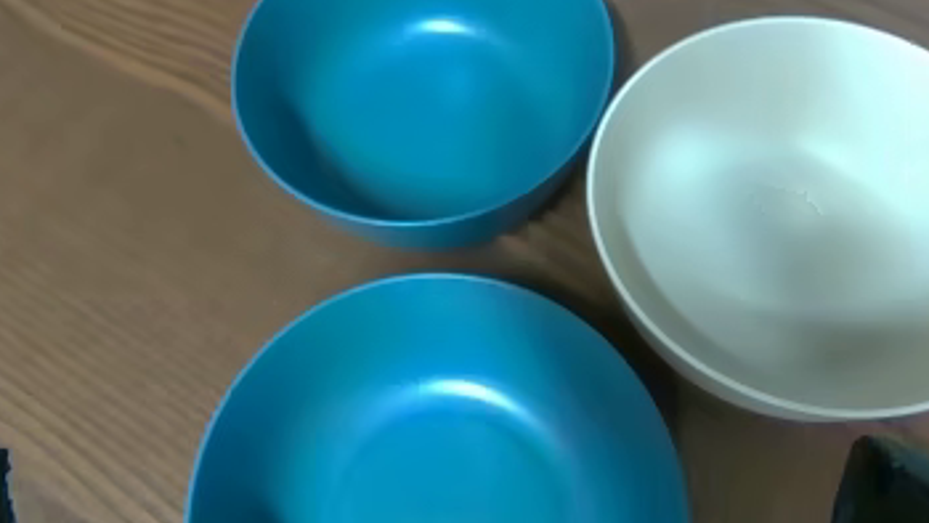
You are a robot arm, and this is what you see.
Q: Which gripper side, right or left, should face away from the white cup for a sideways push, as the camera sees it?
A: left
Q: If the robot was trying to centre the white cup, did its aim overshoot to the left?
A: yes
